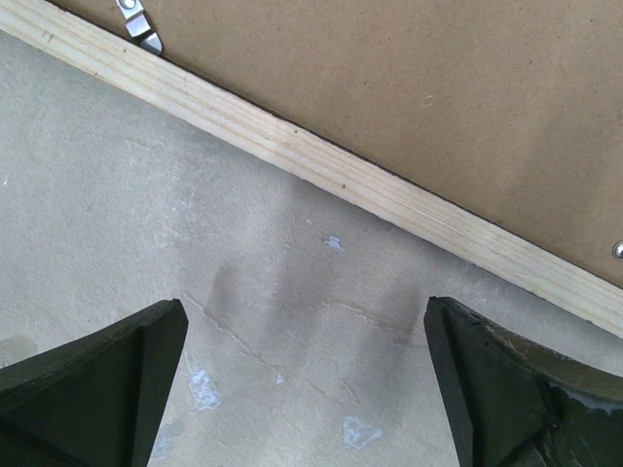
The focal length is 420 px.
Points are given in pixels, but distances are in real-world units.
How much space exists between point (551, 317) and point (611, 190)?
0.173 feet

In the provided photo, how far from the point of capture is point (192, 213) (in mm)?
164

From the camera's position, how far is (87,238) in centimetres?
17.1

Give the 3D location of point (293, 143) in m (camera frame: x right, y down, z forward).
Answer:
(-0.006, -0.029, 0.137)

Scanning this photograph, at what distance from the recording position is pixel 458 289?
0.16m

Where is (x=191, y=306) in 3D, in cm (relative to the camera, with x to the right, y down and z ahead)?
(-4.9, 3.0, 17.3)

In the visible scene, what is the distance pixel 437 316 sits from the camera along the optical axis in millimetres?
146

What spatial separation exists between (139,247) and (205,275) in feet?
0.09

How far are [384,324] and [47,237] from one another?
141mm

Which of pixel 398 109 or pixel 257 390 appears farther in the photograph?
pixel 257 390

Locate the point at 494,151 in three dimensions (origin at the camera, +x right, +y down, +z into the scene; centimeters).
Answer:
(6.2, -2.8, 13.9)

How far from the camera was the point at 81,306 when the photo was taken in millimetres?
178

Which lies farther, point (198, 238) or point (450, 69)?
point (198, 238)

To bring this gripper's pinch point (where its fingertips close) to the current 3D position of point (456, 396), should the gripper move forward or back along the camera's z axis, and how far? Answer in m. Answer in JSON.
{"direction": "back", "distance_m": 0.023}

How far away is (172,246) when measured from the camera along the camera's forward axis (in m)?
0.17

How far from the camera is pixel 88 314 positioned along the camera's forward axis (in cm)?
17.8

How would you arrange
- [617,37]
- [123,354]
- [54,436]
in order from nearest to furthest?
[54,436] → [123,354] → [617,37]

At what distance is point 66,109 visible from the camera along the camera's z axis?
160 millimetres

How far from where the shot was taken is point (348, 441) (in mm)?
179

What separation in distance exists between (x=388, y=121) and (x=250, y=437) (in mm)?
145

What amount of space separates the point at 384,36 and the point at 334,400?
141 mm

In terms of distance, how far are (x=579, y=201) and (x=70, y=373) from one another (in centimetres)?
15.6

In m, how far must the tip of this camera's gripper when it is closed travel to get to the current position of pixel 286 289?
0.02

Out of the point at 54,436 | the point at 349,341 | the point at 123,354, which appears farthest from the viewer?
the point at 349,341

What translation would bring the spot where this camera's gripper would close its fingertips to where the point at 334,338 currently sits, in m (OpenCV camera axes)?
(0.011, 0.016, 0.021)

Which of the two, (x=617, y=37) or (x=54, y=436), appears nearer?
(x=54, y=436)

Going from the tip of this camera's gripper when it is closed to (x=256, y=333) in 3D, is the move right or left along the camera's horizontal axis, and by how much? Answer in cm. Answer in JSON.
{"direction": "left", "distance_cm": 2.1}
